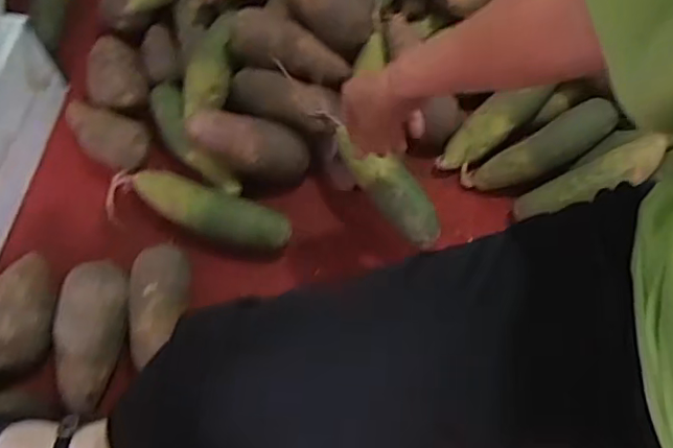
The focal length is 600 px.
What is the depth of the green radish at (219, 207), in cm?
74.3
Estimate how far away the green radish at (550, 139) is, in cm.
79.0
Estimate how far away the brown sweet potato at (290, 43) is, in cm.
79.0
